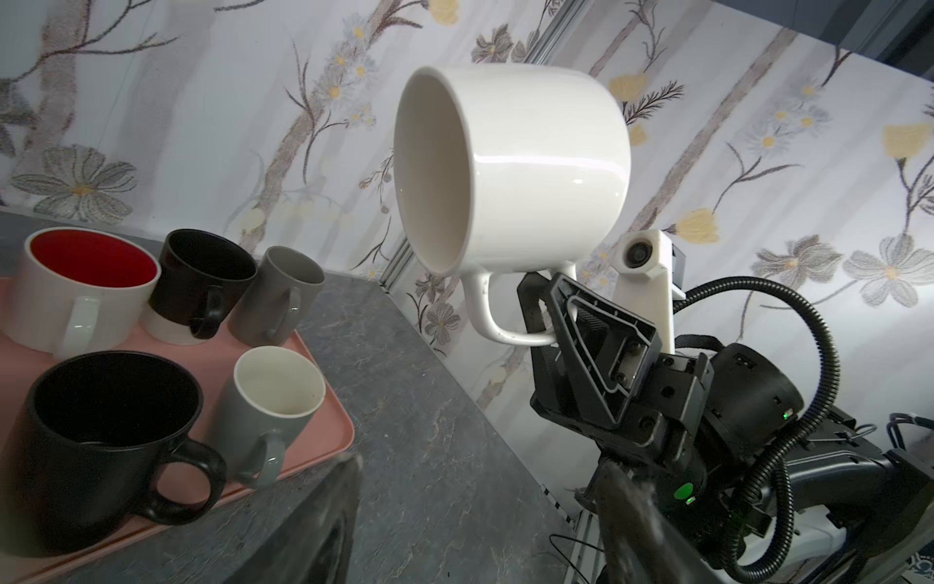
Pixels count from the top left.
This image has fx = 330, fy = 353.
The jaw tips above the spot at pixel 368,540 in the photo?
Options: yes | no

yes

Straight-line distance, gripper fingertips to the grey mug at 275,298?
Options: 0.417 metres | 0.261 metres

0.417 metres

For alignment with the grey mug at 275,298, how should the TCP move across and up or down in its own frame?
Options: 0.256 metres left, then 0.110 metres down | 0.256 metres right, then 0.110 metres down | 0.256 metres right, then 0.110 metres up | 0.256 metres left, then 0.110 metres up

0.256 metres left, then 0.110 metres down

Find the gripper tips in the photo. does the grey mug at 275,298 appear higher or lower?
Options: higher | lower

higher

